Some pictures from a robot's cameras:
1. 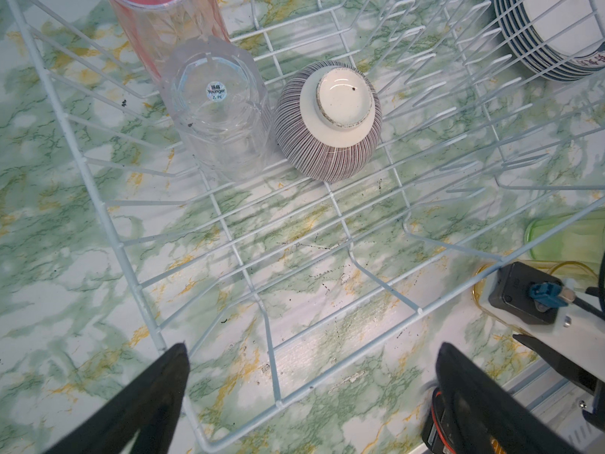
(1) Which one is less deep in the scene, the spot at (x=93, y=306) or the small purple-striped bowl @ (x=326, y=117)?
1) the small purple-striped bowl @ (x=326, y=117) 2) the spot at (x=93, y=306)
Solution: 1) the small purple-striped bowl @ (x=326, y=117)
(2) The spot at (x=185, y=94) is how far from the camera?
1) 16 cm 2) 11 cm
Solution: 1) 16 cm
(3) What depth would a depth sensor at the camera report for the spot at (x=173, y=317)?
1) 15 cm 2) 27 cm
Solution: 2) 27 cm
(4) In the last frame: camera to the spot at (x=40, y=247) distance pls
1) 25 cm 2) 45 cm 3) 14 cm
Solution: 1) 25 cm
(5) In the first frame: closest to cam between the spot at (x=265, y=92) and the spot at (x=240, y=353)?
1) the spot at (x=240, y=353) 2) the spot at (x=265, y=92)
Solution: 2) the spot at (x=265, y=92)
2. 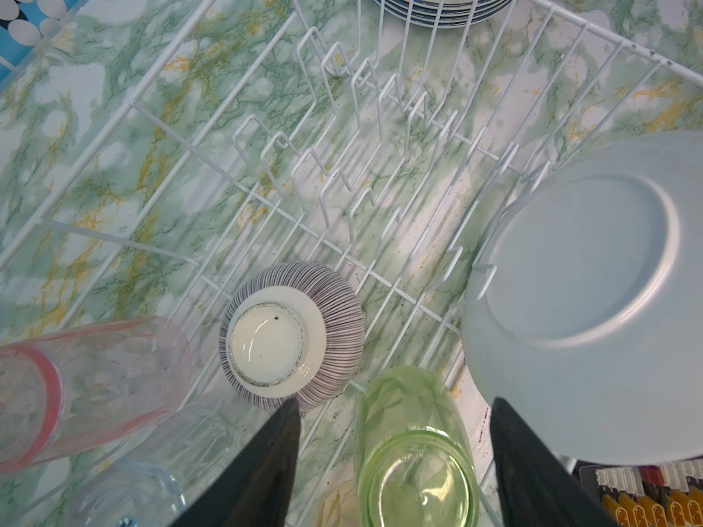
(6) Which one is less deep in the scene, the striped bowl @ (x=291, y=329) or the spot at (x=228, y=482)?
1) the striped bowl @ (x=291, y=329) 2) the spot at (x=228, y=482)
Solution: 2) the spot at (x=228, y=482)
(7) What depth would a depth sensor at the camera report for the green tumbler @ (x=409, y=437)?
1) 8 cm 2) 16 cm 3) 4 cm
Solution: 2) 16 cm
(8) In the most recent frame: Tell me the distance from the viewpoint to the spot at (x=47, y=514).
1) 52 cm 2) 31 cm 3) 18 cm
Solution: 2) 31 cm
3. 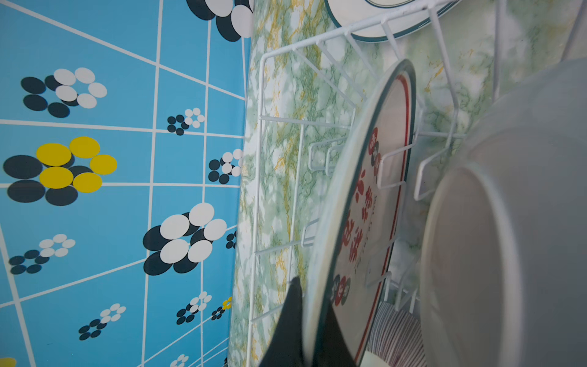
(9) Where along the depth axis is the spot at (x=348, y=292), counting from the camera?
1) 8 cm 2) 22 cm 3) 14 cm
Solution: 3) 14 cm
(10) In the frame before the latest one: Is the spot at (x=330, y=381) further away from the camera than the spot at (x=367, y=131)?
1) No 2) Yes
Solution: 1) No
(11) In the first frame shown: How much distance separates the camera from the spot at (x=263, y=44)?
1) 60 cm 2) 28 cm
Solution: 2) 28 cm
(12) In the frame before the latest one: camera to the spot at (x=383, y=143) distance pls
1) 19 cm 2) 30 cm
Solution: 2) 30 cm
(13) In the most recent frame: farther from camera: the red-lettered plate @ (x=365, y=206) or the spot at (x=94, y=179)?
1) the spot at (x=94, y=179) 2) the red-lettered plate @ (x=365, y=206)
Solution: 1) the spot at (x=94, y=179)
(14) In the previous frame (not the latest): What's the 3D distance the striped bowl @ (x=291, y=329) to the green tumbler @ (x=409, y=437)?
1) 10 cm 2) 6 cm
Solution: 1) 10 cm
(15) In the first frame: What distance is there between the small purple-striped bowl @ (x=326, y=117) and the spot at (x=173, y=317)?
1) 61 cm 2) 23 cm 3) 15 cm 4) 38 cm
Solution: 2) 23 cm
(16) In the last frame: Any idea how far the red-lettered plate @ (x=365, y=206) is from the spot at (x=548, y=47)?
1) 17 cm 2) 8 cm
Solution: 1) 17 cm
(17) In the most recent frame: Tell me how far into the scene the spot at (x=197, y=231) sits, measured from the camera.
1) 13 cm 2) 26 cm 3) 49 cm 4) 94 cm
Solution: 3) 49 cm
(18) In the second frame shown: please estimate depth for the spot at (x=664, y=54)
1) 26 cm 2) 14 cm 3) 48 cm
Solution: 1) 26 cm
